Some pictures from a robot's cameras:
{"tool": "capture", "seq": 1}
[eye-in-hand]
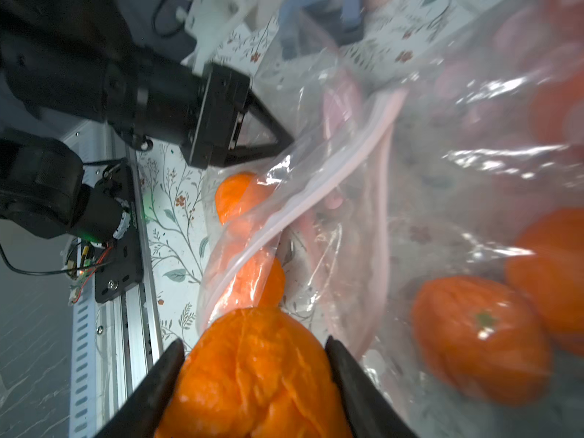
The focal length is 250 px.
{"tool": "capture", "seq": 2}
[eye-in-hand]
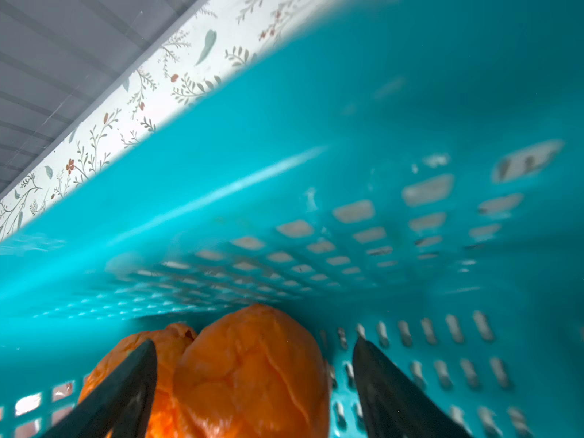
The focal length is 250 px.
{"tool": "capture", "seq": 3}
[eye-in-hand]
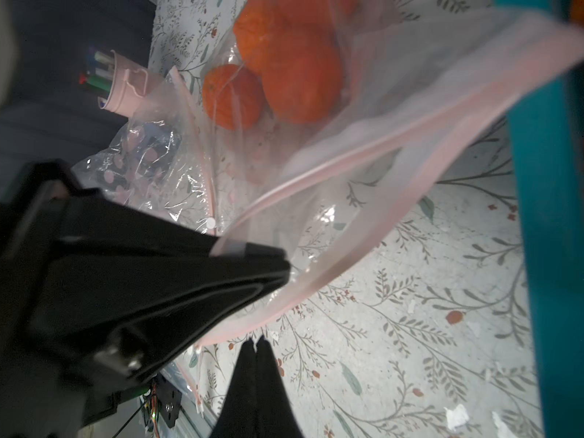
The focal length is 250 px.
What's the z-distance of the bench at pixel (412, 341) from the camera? 20.4 centimetres
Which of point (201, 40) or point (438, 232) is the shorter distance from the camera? Point (438, 232)
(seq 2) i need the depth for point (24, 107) 27.4 centimetres
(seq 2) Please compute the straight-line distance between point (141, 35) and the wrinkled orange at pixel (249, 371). 31.2 centimetres
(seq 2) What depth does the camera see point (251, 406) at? 7.8 centimetres
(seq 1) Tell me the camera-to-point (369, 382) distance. 7.5 centimetres
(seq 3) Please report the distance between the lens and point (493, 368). 17.8 centimetres
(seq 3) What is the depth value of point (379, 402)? 21.4 centimetres
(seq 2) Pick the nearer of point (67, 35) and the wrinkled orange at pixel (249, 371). The wrinkled orange at pixel (249, 371)
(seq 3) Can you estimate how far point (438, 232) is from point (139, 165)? 46.4 centimetres
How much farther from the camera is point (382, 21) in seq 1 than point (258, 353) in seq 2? 23.9 centimetres
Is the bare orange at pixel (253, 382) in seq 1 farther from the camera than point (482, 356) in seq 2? No
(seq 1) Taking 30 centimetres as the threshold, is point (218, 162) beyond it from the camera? No
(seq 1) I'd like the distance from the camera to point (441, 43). 28.8 centimetres
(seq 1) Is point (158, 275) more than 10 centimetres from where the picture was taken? Yes
